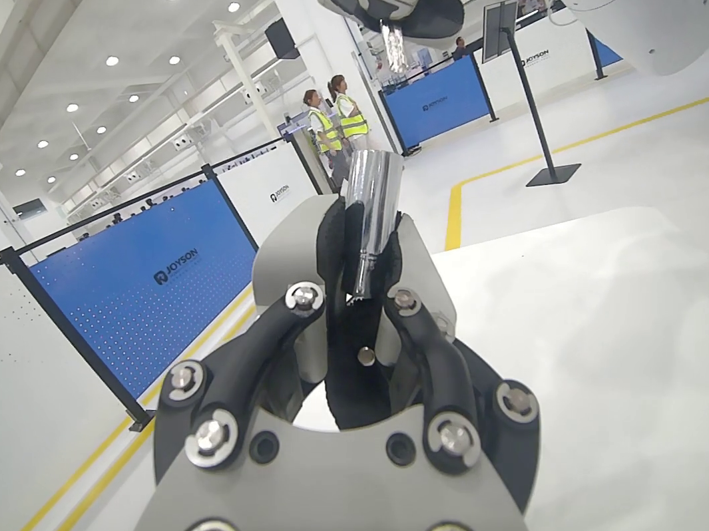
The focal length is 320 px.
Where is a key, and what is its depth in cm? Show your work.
Position in the image: (397, 51)
Opposite edges: (390, 24), (400, 72)
Apparent span = sqrt((400 - 390)**2 + (72 - 24)**2) = 49 px
Physical span ~ 1.7 cm
Depth = focal length * physical span / apparent span = 320 * 1.7 / 49 = 11.1 cm
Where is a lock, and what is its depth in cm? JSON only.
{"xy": [373, 198], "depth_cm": 11.4}
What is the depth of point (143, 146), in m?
5.747
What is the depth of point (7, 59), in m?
3.919
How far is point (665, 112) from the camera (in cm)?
225.1
